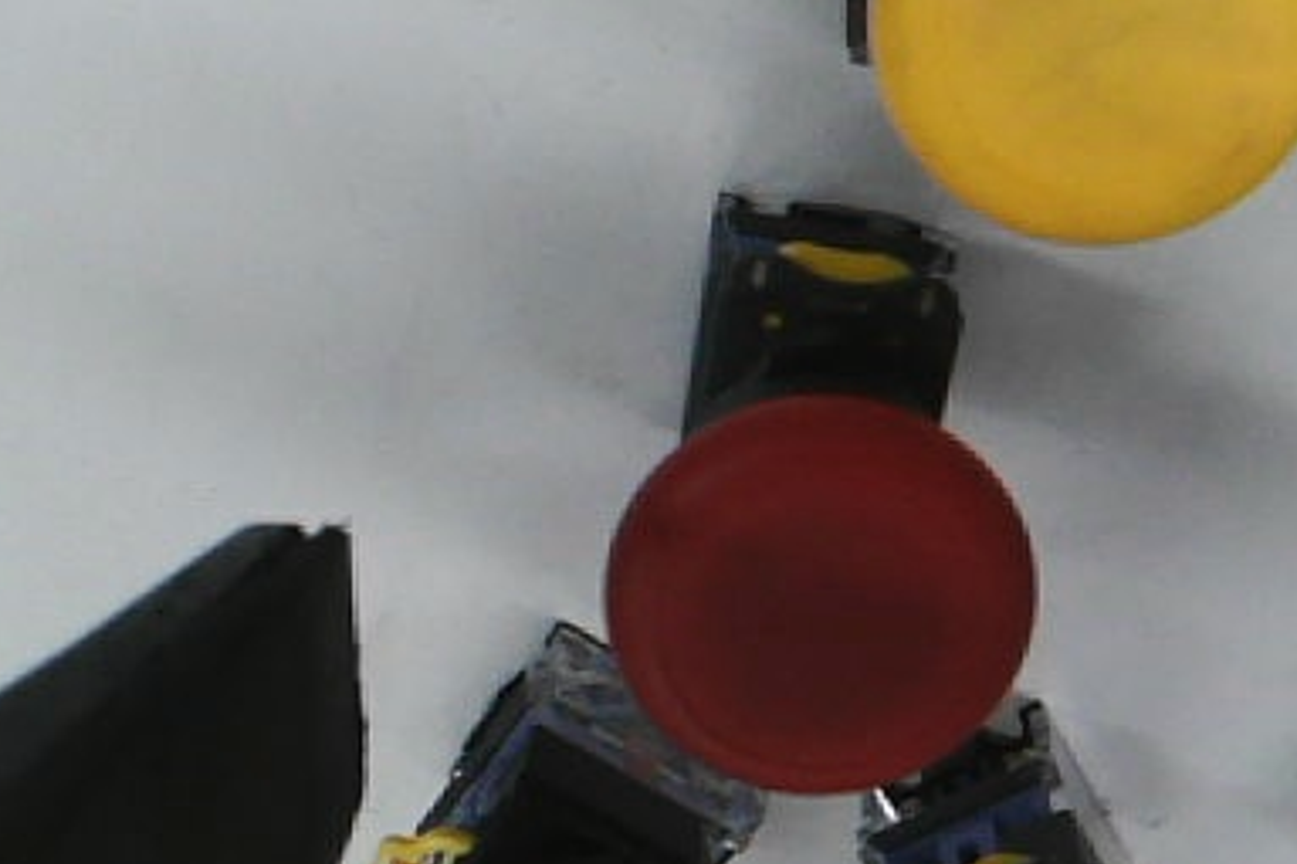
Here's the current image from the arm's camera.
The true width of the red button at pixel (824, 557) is 0.038 m.
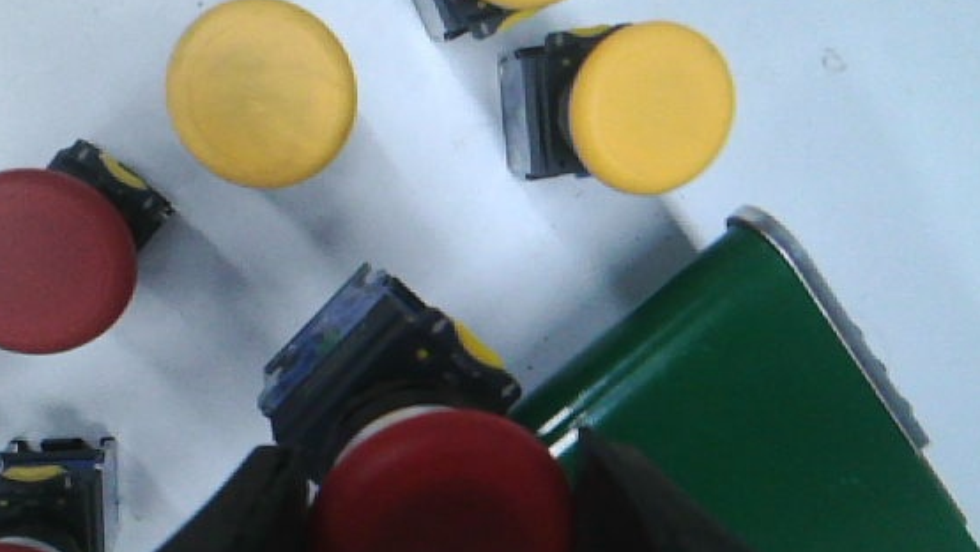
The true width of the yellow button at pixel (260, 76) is 0.037 m.
